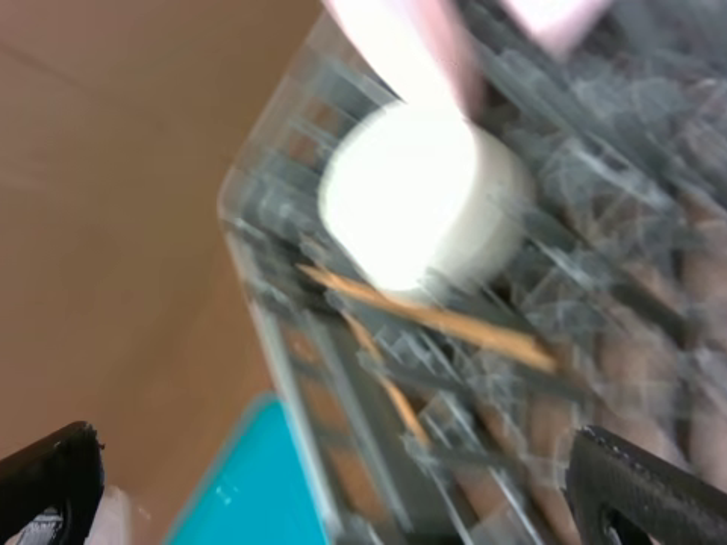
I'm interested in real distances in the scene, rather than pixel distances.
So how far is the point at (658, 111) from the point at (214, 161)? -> 49.4 centimeters
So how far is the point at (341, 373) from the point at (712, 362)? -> 20.2 centimeters
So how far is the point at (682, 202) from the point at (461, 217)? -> 10.6 centimeters
